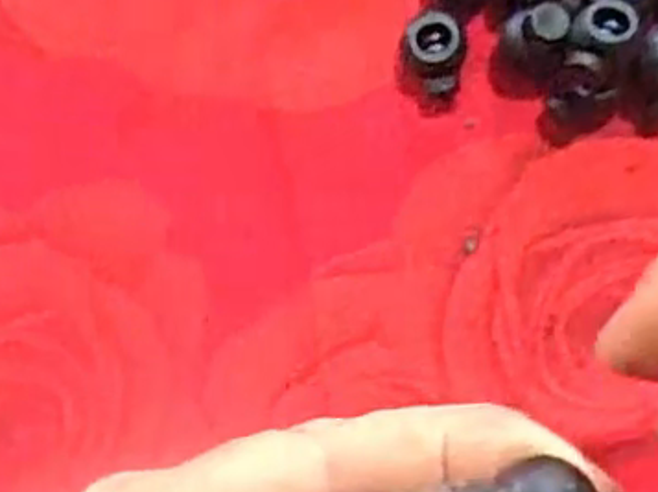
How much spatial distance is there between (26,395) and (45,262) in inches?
1.32

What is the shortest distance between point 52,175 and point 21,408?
5.9 centimetres

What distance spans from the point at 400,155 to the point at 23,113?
95 millimetres

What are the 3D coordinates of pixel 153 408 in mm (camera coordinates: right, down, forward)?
(-43, 40, 273)

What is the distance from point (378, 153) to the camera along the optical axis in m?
0.28

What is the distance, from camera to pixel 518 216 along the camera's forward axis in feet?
0.89

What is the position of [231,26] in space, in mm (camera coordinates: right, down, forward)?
(-24, -53, 283)

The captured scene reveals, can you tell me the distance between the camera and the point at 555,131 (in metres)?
0.27

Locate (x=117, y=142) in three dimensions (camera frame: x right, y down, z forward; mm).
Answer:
(-53, -25, 284)

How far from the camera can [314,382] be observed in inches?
10.54

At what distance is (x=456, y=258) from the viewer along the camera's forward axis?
0.27 meters

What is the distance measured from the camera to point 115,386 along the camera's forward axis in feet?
0.90

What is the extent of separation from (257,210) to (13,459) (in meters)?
0.09

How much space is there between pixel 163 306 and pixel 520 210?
3.52 inches

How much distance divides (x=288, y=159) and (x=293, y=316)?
3.8 cm

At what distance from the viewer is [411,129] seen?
275 mm

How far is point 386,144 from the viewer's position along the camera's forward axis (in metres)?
0.28

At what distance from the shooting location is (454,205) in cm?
27.2
